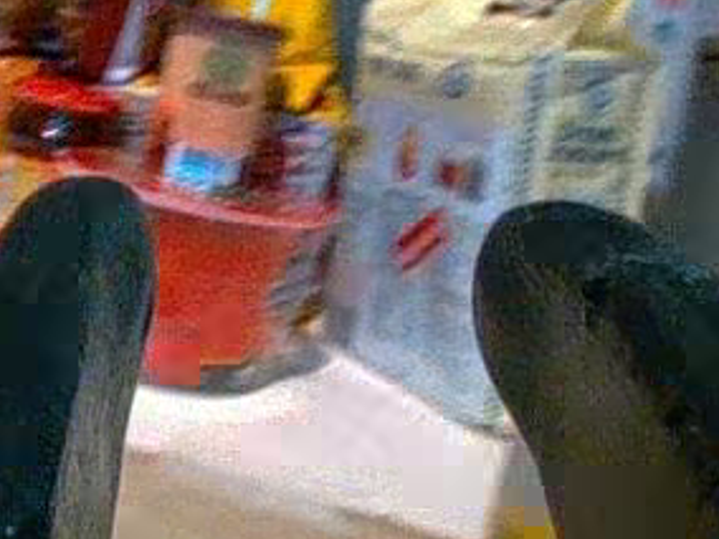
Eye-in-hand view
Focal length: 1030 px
distance between the surface at (x=236, y=120) and the surface at (x=700, y=383)	39.0 centimeters
the surface at (x=444, y=54) observed depth	48.5 centimeters
camera range to the surface at (x=418, y=446)	44.6 centimeters
the surface at (x=651, y=150)-the surface at (x=700, y=383) closer to camera	The surface at (x=700, y=383)
far object the surface at (x=236, y=120) vs the surface at (x=603, y=231)	The surface at (x=236, y=120)
the surface at (x=482, y=137) camera range	45.2 centimeters
